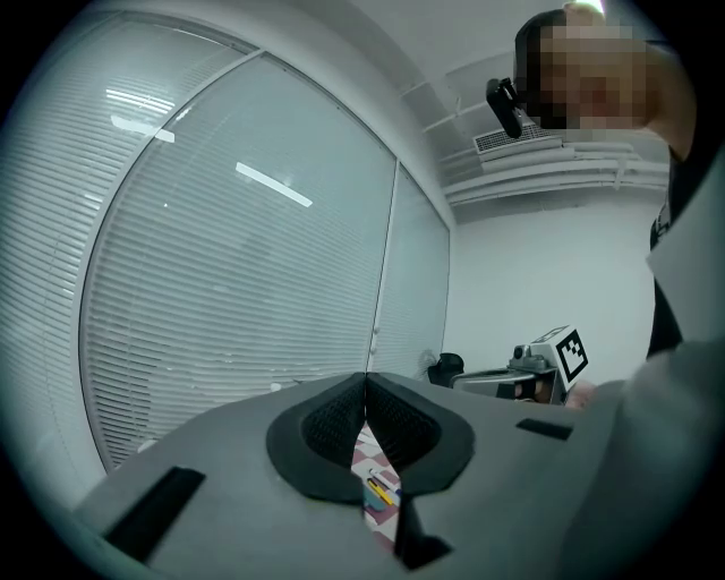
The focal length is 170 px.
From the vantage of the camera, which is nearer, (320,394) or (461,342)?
(320,394)

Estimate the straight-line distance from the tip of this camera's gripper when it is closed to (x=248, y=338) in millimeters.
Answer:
531

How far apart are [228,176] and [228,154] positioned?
0.089m

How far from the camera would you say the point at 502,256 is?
5.073 ft

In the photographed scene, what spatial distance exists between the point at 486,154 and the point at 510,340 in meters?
1.935

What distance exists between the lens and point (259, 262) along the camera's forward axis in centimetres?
50.6

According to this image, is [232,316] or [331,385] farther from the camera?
[232,316]

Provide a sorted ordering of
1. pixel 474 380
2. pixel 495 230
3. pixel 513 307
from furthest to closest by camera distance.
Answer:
1. pixel 495 230
2. pixel 513 307
3. pixel 474 380

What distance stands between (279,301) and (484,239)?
2.156 metres

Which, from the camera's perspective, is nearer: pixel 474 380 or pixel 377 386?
pixel 377 386

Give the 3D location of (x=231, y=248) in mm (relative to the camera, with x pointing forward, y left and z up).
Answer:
(441, 404, 126)

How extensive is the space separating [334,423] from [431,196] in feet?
6.111

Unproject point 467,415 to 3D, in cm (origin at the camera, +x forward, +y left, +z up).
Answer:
(5.0, -3.9, -4.8)

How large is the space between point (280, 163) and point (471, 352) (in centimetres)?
201.4

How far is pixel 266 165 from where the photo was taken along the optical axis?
494 millimetres

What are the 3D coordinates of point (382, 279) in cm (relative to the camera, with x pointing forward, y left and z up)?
(93.0, -10.5, 5.7)

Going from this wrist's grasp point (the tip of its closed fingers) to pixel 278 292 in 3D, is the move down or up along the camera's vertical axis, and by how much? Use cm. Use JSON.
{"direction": "up", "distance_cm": 4.2}

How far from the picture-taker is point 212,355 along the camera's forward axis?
38.9 cm

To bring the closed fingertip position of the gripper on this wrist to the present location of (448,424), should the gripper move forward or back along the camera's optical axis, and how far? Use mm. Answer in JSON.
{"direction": "back", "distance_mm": 62}

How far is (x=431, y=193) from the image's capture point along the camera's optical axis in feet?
4.951

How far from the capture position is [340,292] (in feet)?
2.443

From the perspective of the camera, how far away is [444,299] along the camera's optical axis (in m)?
1.676

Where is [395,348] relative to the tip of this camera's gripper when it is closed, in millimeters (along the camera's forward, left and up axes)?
(923, -198, -318)

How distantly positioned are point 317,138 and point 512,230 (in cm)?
213.7

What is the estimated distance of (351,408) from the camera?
0.271 ft

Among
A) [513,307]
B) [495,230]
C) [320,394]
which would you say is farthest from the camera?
[495,230]

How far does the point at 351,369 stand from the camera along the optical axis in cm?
78.6
